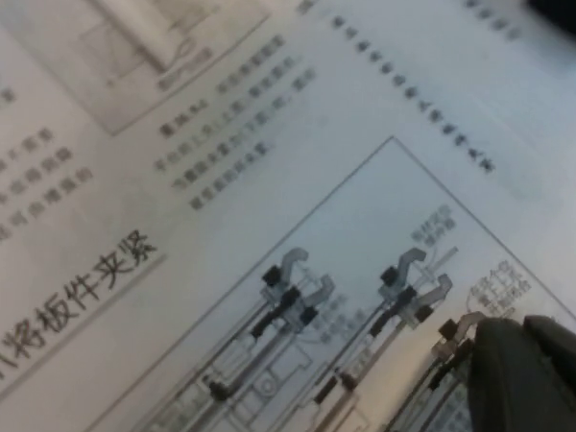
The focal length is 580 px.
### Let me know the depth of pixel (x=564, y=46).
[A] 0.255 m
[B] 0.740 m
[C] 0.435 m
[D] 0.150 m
[D] 0.150 m

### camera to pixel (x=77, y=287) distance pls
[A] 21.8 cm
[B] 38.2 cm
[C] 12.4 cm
[C] 12.4 cm

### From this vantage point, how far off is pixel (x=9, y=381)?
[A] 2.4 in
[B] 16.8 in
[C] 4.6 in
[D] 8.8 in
[C] 4.6 in

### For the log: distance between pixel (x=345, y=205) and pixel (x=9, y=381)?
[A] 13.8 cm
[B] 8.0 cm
[B] 8.0 cm

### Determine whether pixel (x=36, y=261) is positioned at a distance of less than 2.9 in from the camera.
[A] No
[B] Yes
[A] No

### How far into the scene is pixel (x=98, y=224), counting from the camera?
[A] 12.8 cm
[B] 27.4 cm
[A] 12.8 cm

